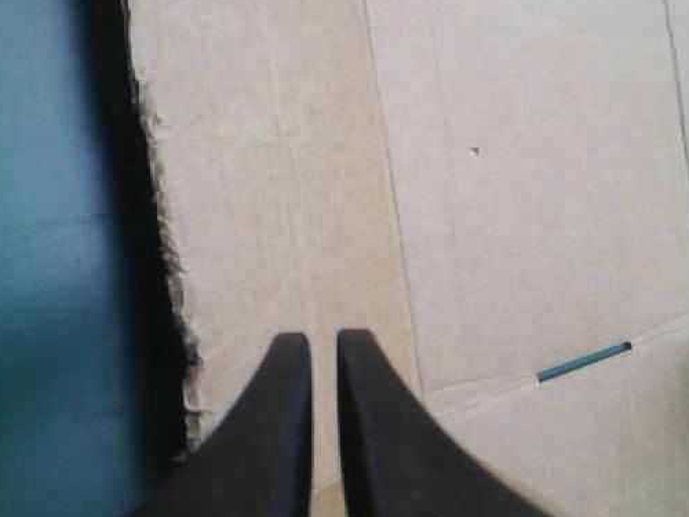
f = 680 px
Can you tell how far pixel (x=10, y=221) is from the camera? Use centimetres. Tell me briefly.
Along the camera's viewing axis, pixel (x=10, y=221) is 18.4 centimetres out.
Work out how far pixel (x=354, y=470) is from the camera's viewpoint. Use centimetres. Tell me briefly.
Pixel (x=354, y=470) appears at a camera distance of 9.3 centimetres.
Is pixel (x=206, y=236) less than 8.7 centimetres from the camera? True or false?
false
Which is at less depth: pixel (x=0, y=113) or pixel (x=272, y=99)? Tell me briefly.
Between pixel (x=0, y=113) and pixel (x=272, y=99), the one closer to the camera is pixel (x=0, y=113).
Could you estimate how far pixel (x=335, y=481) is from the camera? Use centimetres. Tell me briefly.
From the lens, pixel (x=335, y=481) is about 24.0 centimetres away.
